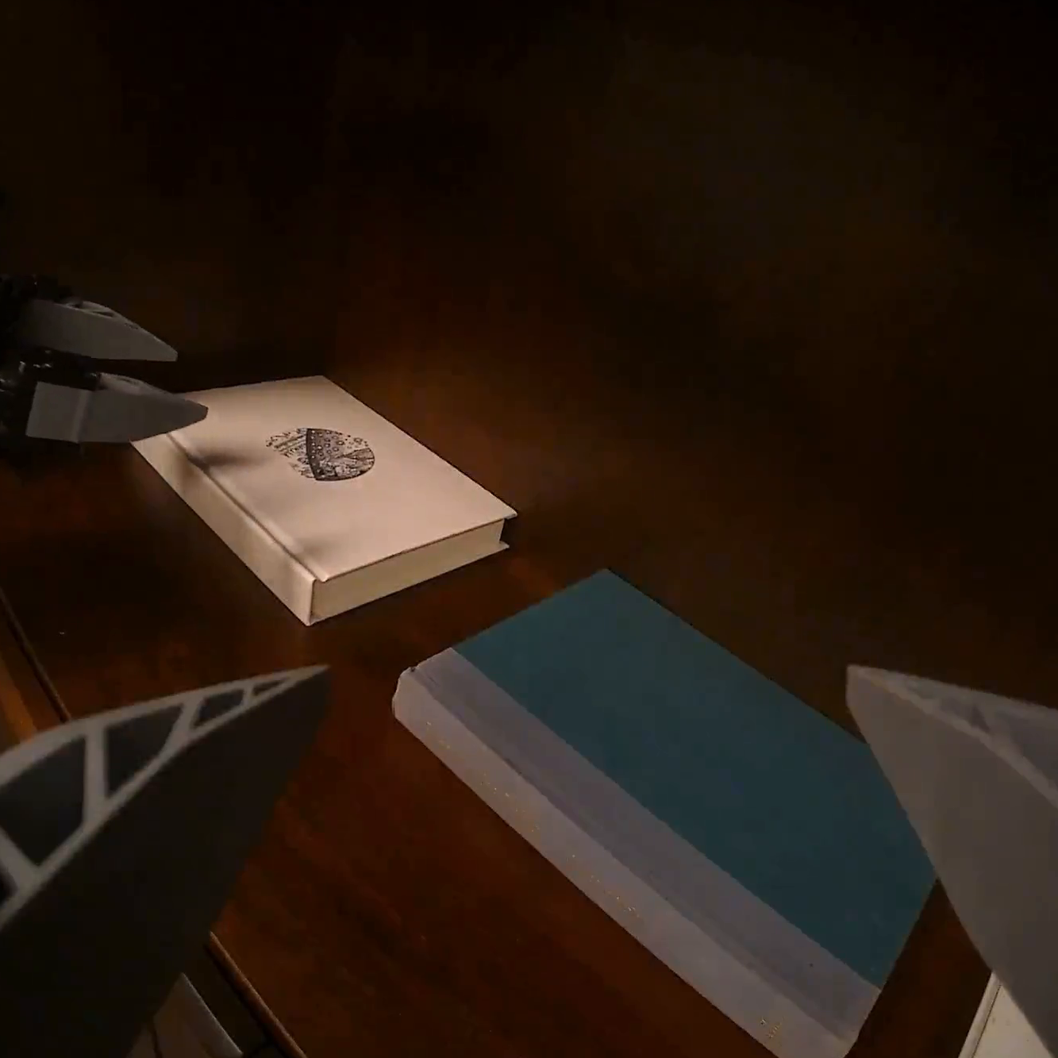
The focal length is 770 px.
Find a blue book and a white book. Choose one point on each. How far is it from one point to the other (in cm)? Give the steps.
Blue book: pixel (713, 813), depth ≈ 33.1 cm
White book: pixel (339, 512), depth ≈ 46.4 cm
Difference across the image ≈ 24.2 cm
Depth difference = 46.4 - 33.1 = 13.3 cm
Straight-line distance = sqrt(difference across the image^2 + depth difference^2) = sqrt(24.2^2 + 13.3^2) = 27.6 cm
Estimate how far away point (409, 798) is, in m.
0.335
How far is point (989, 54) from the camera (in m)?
0.294
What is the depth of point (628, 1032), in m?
0.264
